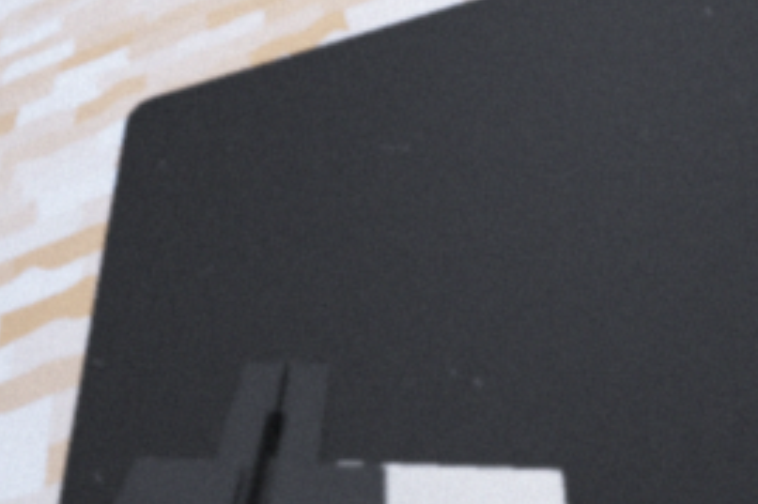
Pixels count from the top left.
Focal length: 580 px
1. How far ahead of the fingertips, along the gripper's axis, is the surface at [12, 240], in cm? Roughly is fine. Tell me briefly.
The surface at [12, 240]: 10 cm.
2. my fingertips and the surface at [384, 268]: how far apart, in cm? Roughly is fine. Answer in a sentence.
The gap is 6 cm.
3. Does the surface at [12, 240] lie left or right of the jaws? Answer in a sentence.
Pretty sure it's left.
